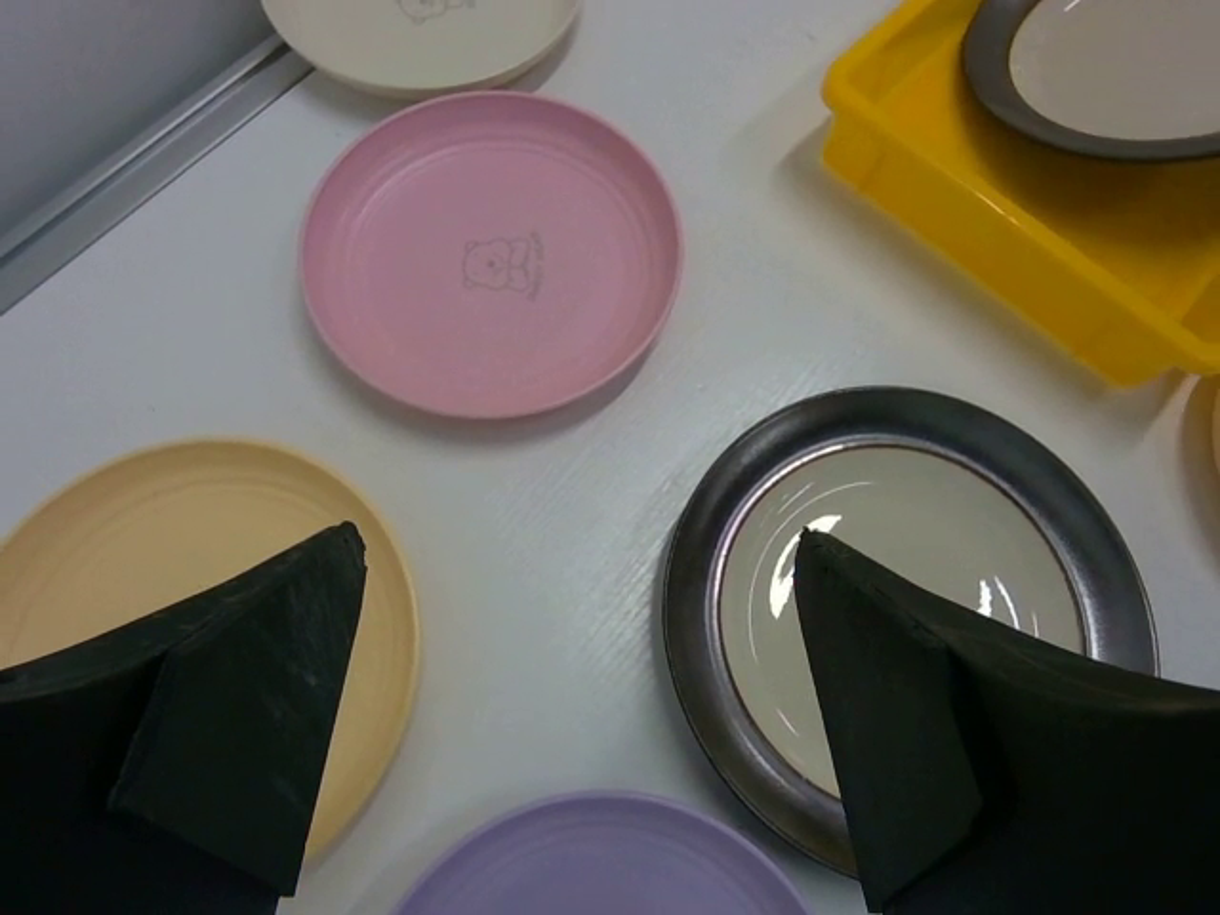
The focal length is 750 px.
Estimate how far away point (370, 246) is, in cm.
40.2
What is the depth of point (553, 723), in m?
0.33
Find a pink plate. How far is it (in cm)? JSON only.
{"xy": [492, 239], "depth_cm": 41.1}
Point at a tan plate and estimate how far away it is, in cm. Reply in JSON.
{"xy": [401, 48], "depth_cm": 44.7}
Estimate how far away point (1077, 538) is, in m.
0.35
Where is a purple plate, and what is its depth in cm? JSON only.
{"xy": [578, 853], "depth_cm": 30.9}
